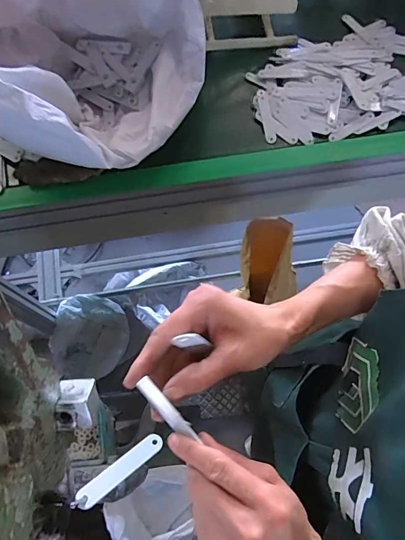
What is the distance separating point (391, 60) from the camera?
74.5 centimetres

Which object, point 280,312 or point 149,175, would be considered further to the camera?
point 149,175

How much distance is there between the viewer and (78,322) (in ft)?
4.285

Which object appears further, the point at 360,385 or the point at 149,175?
the point at 149,175

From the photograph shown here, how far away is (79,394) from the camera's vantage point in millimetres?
201

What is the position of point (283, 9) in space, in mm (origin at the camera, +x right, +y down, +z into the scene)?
(153, -464, 780)

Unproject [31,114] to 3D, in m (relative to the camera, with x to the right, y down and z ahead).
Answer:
(-0.211, -0.184, 0.517)

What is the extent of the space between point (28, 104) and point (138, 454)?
442mm

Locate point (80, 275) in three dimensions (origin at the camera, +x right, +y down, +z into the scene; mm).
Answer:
(-429, 39, 1376)

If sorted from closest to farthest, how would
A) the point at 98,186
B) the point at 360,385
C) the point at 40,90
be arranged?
1. the point at 360,385
2. the point at 40,90
3. the point at 98,186

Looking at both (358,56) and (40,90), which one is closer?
(40,90)

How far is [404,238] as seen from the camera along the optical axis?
335 millimetres

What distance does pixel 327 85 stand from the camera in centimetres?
71.8

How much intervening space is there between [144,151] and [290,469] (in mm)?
489

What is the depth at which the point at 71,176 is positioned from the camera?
0.670 m

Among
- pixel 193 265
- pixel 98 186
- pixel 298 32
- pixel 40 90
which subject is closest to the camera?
pixel 40 90

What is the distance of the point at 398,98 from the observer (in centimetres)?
70.7

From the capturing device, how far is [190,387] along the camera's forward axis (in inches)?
9.98

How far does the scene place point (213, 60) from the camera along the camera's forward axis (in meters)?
0.805

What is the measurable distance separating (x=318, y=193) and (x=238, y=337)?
574mm

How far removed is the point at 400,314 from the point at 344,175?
1.645 ft

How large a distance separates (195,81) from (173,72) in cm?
4.2

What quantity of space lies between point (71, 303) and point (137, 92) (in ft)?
2.537
